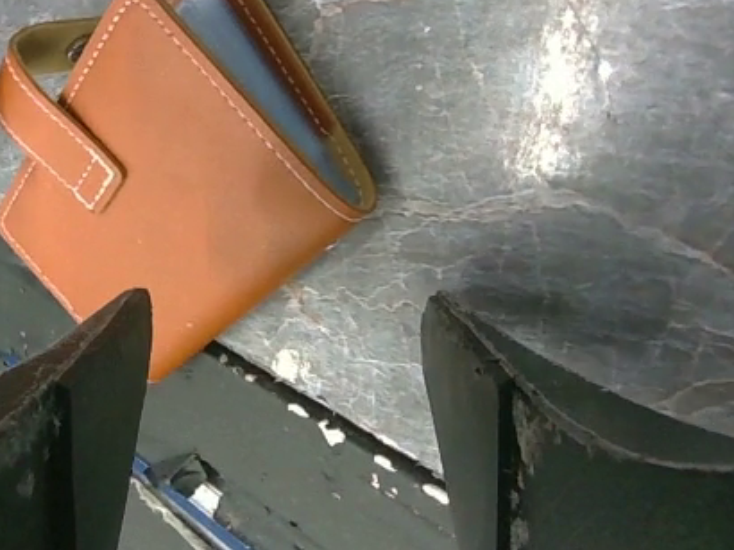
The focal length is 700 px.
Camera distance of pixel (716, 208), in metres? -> 0.124 m
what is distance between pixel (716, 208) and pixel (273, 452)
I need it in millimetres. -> 135 mm
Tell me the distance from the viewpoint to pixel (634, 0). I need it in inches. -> 4.8 in
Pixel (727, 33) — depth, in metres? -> 0.116 m
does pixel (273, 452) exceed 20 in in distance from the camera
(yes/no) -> no
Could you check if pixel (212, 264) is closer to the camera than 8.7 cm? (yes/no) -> no
